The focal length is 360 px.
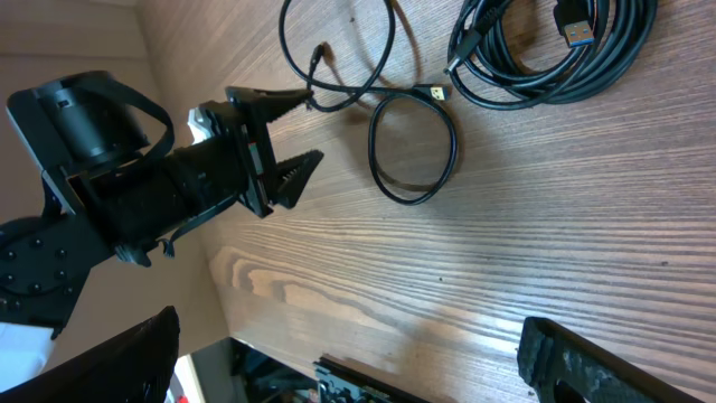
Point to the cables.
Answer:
[483, 74]

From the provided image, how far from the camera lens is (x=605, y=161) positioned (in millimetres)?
244

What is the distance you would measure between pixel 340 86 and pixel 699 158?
0.304 meters

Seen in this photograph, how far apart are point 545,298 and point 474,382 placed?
5.42 inches

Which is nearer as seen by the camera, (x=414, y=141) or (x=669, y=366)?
(x=669, y=366)

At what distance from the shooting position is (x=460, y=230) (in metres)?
0.342

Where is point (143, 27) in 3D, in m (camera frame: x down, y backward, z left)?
(-0.379, -0.786, 0.461)

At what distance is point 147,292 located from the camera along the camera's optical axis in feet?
2.573

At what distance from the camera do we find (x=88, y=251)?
0.760ft

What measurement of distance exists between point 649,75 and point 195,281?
2.909 feet

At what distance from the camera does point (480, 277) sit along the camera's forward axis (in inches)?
13.33

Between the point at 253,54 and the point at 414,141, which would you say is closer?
the point at 414,141

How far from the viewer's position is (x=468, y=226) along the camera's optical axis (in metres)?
0.335

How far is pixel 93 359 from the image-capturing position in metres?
0.067

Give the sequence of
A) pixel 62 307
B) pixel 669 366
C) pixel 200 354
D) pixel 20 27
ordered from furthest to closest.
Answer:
pixel 200 354 → pixel 20 27 → pixel 669 366 → pixel 62 307

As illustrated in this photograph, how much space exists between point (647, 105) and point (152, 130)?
0.780m

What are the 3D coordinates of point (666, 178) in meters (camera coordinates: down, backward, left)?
(-0.014, -0.224, -0.195)

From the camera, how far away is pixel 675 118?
21.4 cm
